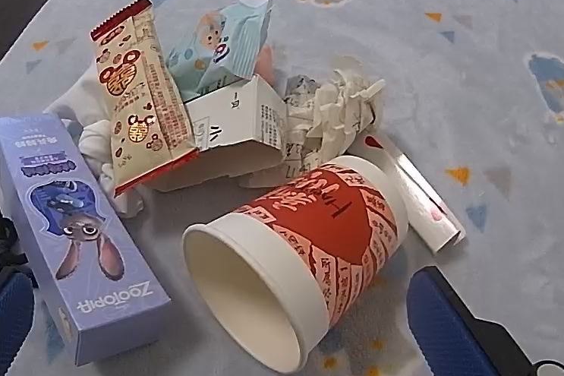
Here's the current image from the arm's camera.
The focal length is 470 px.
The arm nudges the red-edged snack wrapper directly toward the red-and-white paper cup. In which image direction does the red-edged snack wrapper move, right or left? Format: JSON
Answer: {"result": "right"}
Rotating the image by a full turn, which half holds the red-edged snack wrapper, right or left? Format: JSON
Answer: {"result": "left"}
